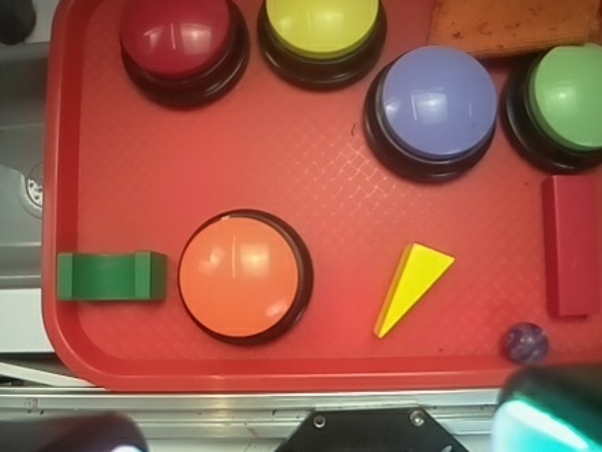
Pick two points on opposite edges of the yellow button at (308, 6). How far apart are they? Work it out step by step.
True size ≈ 6.9 cm
Edge pixels: (266, 6), (377, 6)
Size in the image = 377 - 266 = 111 px
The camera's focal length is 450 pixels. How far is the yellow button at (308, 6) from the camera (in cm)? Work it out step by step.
Distance from the camera = focal length × true size / size in the image = 450 × 6.9 / 111 = 28.0 cm
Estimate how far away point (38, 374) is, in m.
0.294
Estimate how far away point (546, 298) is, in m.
0.301
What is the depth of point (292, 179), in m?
0.301
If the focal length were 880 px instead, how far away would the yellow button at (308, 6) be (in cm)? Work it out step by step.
Distance from the camera = focal length × true size / size in the image = 880 × 6.9 / 111 = 54.7 cm
